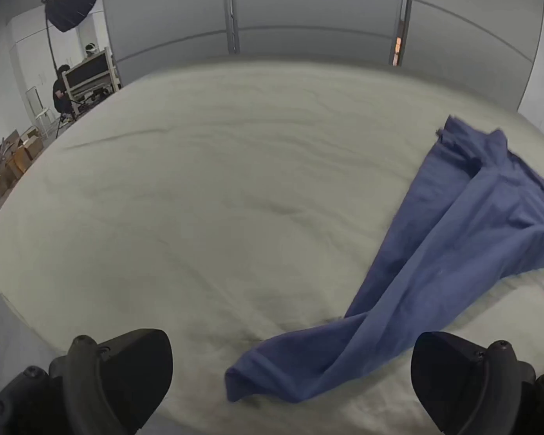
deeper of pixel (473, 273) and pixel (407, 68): pixel (407, 68)
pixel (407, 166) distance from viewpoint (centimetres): 27
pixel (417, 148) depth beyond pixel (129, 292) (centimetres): 12
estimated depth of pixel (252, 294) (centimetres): 18
